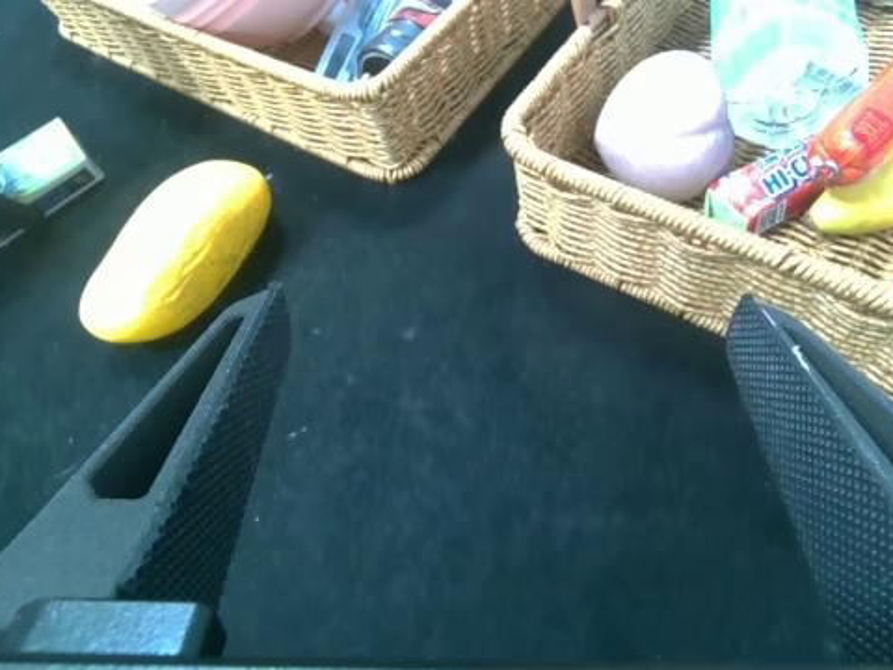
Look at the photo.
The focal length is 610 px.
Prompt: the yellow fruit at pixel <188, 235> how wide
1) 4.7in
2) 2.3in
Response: 2)

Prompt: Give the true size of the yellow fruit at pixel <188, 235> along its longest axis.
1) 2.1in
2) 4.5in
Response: 2)

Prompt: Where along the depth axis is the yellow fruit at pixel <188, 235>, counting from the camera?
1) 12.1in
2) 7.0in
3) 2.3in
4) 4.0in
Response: 1)

